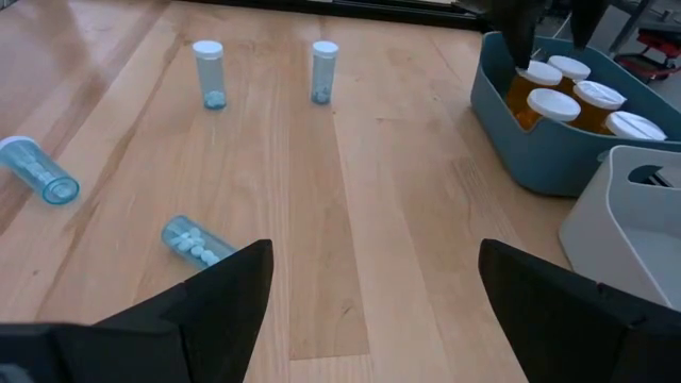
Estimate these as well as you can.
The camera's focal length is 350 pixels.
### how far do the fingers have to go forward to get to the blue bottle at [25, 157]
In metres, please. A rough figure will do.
approx. 0.14 m

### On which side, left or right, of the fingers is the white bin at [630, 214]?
right

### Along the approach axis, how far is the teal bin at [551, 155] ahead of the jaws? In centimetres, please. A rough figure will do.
approx. 18 cm

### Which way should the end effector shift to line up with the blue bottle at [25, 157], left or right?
left

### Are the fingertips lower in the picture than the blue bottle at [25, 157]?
yes

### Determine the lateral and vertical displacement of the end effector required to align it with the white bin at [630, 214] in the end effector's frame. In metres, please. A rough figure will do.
right 0.23 m; down 0.06 m

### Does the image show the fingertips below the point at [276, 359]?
no

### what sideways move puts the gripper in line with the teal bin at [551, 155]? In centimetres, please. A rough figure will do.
right 16 cm

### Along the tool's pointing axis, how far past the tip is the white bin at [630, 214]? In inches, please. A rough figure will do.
approx. 7 in

